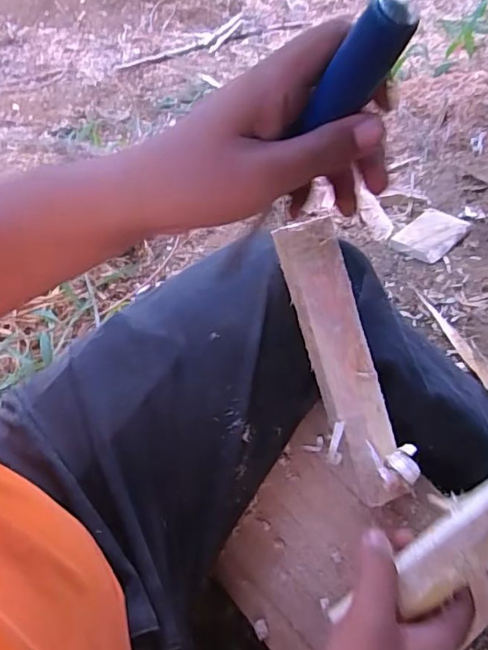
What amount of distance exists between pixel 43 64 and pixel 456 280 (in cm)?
140.2

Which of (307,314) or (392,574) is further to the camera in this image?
(307,314)

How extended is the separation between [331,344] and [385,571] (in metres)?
0.17

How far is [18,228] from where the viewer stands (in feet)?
0.94

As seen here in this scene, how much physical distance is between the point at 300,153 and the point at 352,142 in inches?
1.01

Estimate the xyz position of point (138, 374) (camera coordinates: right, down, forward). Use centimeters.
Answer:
(-8.4, 3.9, 42.5)

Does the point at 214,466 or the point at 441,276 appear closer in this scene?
the point at 214,466

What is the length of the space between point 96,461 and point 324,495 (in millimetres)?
212

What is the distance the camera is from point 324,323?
424mm

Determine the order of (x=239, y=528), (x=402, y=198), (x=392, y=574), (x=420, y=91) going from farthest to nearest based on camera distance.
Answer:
(x=420, y=91), (x=402, y=198), (x=239, y=528), (x=392, y=574)

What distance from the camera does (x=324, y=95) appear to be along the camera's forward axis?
0.26 metres

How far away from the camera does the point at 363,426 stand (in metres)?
0.43

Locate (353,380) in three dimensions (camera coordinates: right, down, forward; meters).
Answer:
(0.087, 0.045, 0.429)

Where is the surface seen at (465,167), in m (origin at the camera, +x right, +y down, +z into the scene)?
(0.522, -0.371, 1.282)

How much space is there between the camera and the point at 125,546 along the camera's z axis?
1.206 ft

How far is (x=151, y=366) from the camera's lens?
0.43 m

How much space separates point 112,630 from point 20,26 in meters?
1.94

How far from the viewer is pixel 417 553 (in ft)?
1.08

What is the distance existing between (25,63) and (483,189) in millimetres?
1372

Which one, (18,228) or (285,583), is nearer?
(18,228)

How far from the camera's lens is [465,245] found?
1.09 meters

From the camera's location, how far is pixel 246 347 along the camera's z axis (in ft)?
1.45

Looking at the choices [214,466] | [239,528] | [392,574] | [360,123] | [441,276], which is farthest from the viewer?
[441,276]
